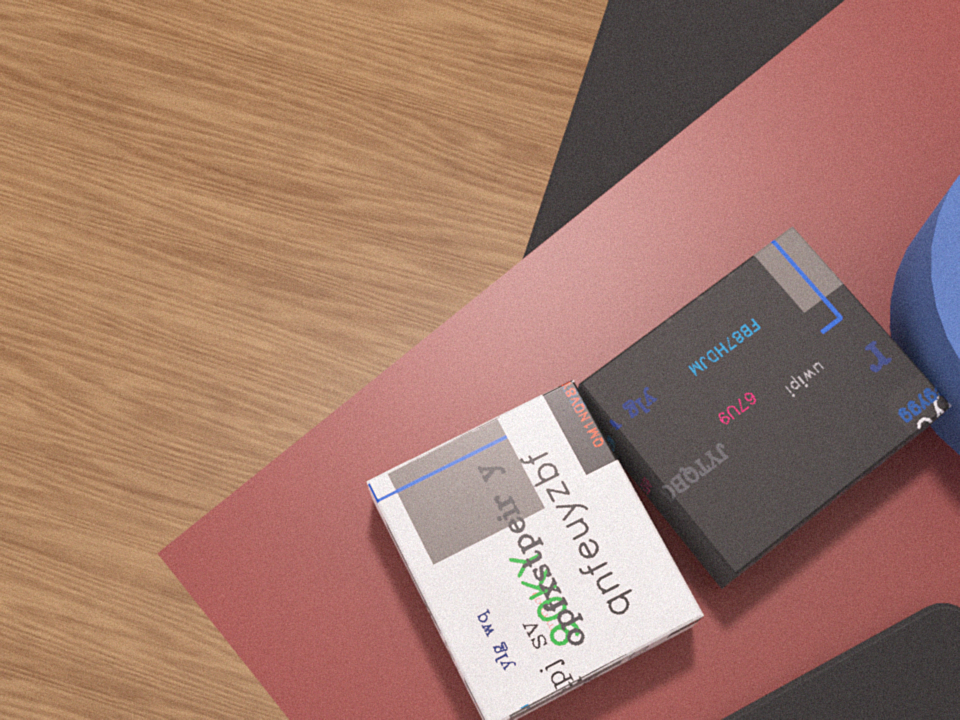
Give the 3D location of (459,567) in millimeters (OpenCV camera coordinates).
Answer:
(-6, 62, 441)

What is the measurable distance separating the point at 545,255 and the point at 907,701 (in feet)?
0.597

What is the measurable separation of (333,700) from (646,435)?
0.126m

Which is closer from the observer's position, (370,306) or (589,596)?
(589,596)

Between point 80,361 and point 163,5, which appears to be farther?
point 163,5

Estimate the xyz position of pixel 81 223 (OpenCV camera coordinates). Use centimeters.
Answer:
(-37.8, -13.0, 140.9)

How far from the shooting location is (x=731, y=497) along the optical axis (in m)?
0.446

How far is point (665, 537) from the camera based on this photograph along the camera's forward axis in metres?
0.470

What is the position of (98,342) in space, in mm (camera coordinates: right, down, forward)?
(-353, -16, 1374)

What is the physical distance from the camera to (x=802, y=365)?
0.459 m

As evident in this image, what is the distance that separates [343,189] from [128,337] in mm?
245

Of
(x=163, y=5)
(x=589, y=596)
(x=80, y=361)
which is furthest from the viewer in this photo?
(x=163, y=5)

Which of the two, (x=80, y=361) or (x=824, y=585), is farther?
(x=80, y=361)

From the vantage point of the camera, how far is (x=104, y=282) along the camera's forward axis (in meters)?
1.391

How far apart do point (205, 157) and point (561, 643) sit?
1073mm

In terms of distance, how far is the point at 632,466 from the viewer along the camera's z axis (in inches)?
18.29

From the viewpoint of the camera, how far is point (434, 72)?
145.6 centimetres

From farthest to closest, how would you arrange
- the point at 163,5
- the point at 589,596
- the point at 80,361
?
the point at 163,5, the point at 80,361, the point at 589,596

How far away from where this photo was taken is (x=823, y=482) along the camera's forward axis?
447 mm

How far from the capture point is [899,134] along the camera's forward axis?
512mm

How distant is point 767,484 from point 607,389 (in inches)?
2.21

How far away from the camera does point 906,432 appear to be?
45.2 cm

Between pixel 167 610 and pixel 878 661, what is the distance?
945mm
